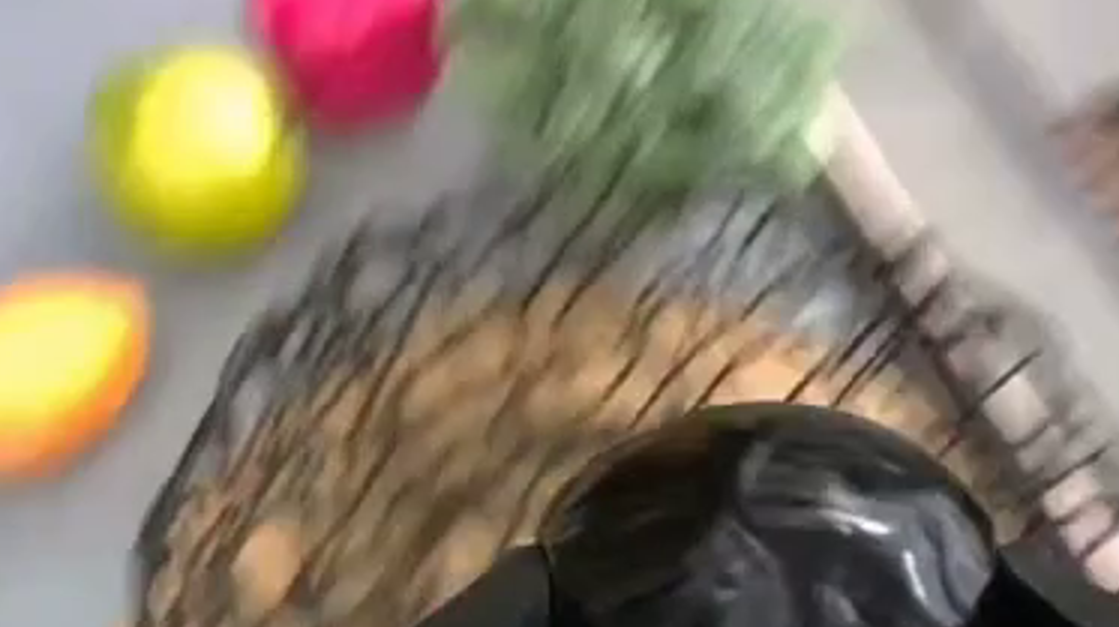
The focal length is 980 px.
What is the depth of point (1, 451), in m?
0.316
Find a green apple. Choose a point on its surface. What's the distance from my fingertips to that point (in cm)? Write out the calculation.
Where the fingertips would meet: at (797, 599), depth: about 10.9 cm
Green apple: at (199, 145), depth: about 34.7 cm
Ahead = object depth - fingertip depth = 34.7 - 10.9 = 23.8 cm
Right of the fingertips: about -19.0 cm
Down from the fingertips: about -12.1 cm
Straight-line distance = sqrt(ahead^2 + right^2 + down^2) = sqrt(23.8^2 + (-19.0)^2 + (-12.1)^2) = 32.8 cm
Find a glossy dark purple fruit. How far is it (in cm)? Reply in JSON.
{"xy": [772, 544], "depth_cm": 9.2}
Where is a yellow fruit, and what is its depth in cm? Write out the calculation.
Location: (19, 382)
Edge pixels: (21, 280), (21, 478)
Size in pixels = 478 - 280 = 198 px
Physical size: about 6.6 cm
Depth = focal length * physical size / size in pixels = 980 * 6.6 / 198 = 32.7 cm
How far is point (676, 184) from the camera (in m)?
0.340
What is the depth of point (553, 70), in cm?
34.5
